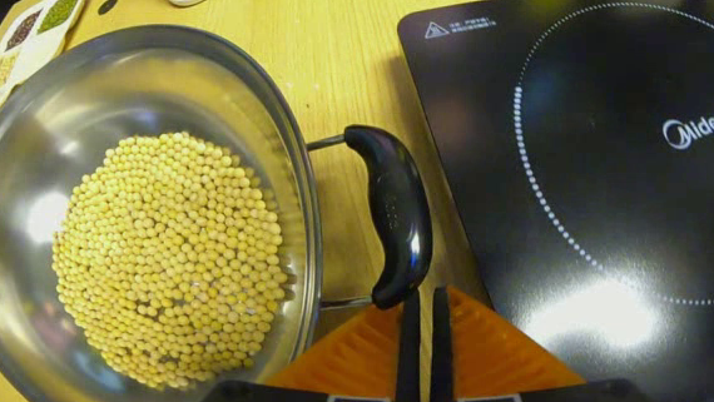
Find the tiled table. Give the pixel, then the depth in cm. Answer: I don't see any tiled table in this image.
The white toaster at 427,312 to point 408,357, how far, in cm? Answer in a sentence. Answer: I don't see the white toaster anywhere in the frame.
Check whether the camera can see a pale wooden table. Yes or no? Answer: Yes.
